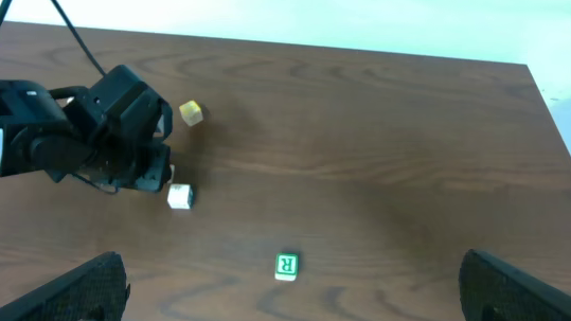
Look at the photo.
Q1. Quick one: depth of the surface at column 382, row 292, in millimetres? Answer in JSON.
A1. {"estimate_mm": 509}

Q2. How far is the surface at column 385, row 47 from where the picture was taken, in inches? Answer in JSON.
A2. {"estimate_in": 31.1}

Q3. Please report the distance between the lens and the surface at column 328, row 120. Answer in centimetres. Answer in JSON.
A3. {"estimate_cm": 67.3}

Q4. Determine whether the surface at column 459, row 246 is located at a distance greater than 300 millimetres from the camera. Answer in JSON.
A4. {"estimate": true}

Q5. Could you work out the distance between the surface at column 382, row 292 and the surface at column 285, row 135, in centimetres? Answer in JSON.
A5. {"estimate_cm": 31.5}

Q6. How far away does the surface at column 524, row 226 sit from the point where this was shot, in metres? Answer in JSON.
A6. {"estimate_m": 0.574}

